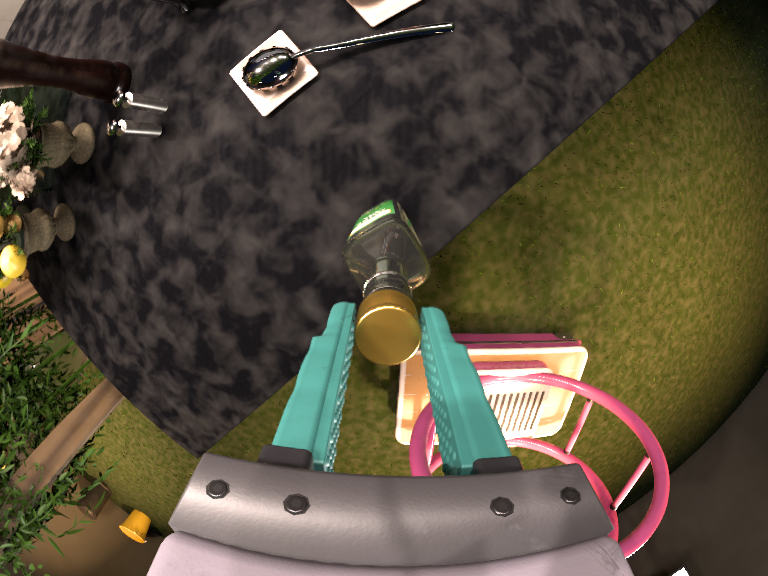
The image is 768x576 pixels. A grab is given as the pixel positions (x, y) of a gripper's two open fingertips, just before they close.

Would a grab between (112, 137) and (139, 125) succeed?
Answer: Yes

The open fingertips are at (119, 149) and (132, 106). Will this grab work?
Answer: No

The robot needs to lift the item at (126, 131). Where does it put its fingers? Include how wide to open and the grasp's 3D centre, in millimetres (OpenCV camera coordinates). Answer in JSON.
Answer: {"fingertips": [[123, 143], [128, 113]], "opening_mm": 43, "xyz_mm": [-354, -219, 321]}

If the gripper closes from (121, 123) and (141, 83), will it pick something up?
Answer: No

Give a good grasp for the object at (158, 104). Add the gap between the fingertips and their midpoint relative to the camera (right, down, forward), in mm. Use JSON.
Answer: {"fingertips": [[127, 116], [136, 85]], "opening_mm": 44, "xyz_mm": [-342, -254, 308]}

